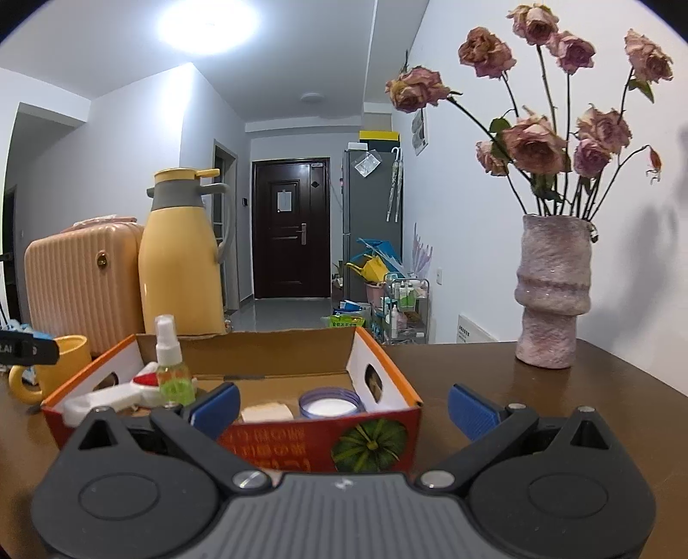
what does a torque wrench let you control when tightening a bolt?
the tightening torque
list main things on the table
cardboard box, yellow jug, mug, vase of flowers, spray bottle, suitcase
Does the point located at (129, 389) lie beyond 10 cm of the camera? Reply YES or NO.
YES
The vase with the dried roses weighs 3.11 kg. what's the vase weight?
3.11 kg
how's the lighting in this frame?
bright indoor, ceiling light blown out
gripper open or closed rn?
open
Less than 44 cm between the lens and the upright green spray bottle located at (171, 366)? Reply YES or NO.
YES
